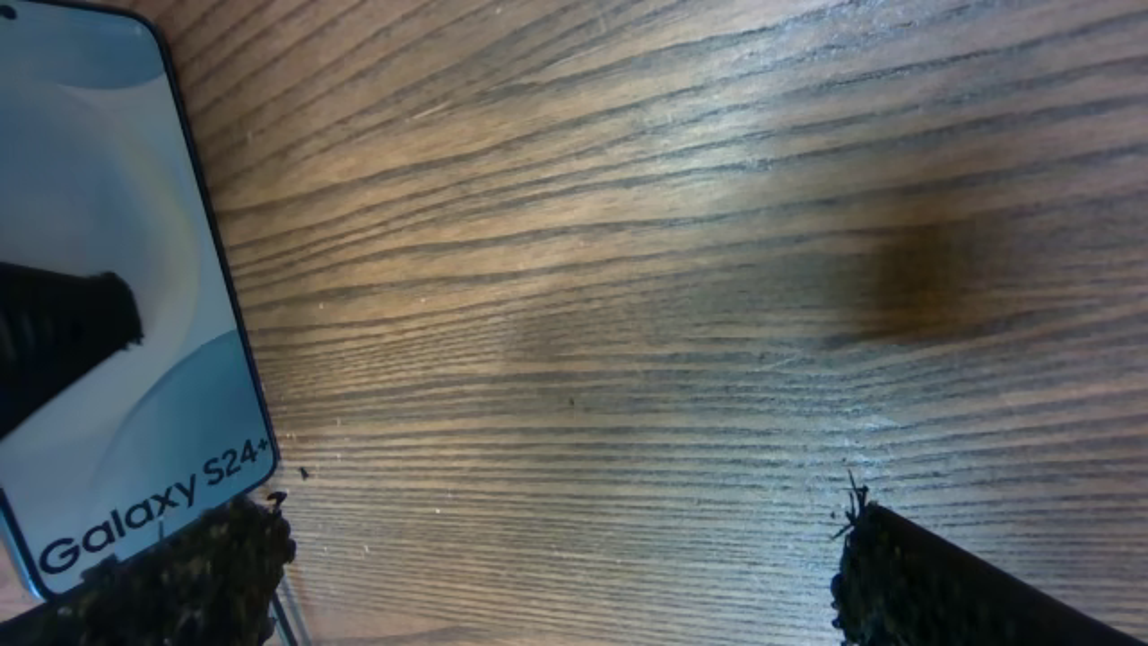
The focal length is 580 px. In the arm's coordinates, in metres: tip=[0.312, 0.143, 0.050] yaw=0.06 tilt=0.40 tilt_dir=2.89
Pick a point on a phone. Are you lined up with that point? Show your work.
Phone: at (137, 442)
Going straight down, the gripper lands at: (658, 390)
Offset right in the image: about -0.150 m
Offset up in the image: about -0.027 m
Image right, in the arm's axes = (cos(yaw), sin(yaw)) = (cos(0.06), sin(0.06)) = (0.998, 0.060)
Image up, in the arm's axes = (-sin(yaw), cos(yaw)) = (-0.060, 0.998)
Move = offset right * image right + offset up * image up = -0.150 * (0.998, 0.060) + (-0.027) * (-0.060, 0.998) = (-0.148, -0.036) m
Target = tip + move = (0.312, 0.143) + (-0.148, -0.036) = (0.164, 0.107) m
Distance to move = sqrt((-0.148)^2 + (-0.036)^2) = 0.152 m
Lined up (within 0.02 m)? 0.152 >= 0.02, so no
